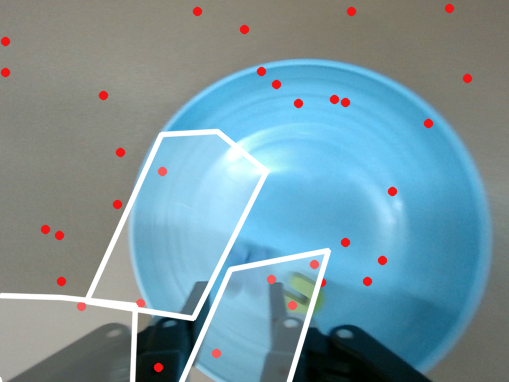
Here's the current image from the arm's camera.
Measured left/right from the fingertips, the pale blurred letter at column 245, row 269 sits 0.1 inches to the right.
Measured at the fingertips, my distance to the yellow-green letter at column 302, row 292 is 1.9 inches.
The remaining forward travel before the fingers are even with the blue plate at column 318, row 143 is 1.3 inches.
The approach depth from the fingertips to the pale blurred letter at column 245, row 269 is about 1.5 inches.
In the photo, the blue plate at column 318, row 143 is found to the right of the gripper.
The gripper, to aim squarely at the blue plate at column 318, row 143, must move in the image up.
